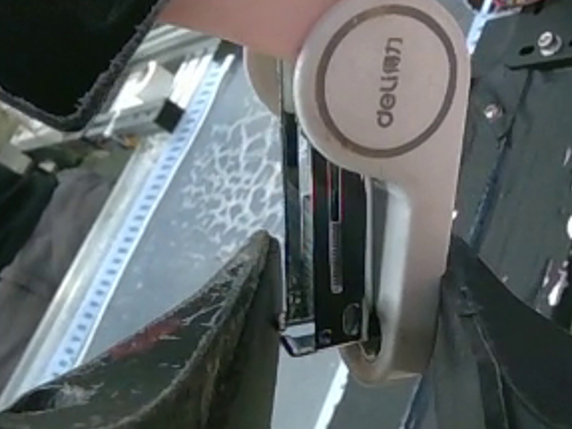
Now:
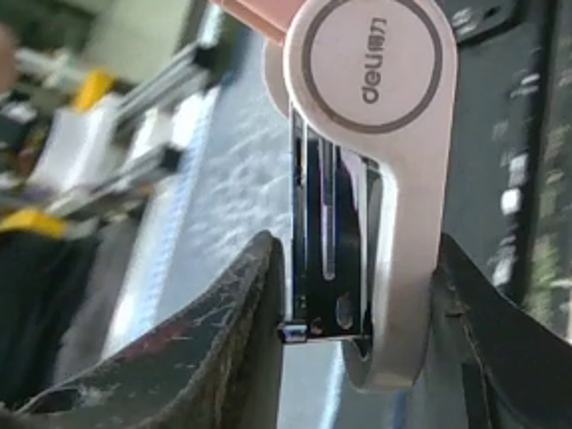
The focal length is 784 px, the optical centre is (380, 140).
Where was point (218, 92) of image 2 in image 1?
[231, 61]
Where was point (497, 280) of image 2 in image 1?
[546, 301]
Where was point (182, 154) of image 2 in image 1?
[182, 114]
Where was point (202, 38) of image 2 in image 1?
hidden
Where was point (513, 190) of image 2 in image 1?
out of view
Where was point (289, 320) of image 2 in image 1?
on the gripper
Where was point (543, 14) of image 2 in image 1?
out of view
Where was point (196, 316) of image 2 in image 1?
on the gripper
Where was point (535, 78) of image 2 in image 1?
out of view
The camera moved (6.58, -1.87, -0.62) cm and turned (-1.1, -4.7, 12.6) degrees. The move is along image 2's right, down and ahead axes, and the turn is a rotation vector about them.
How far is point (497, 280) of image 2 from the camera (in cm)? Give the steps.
Match in image 1: (546, 301)
Lens distortion: small
Corrected for the turn = (546, 301) rotated by (1.1, 4.7, -12.6) degrees = (644, 241)
Disparity in x = 644 - 497 = 147 px
Pixels from centre = 644 - 380 = 264 px
Depth = (focal length * move right - pixels from centre * move ahead) / disparity = (784 * 6.58 - 264 * (-0.62)) / 147 = (5158.72 - (-163.68)) / 147 = 5322.4 / 147 = 36.2 cm
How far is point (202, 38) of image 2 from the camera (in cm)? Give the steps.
Match in image 1: hidden, so can't triangulate
Depth ~ 88.7 cm
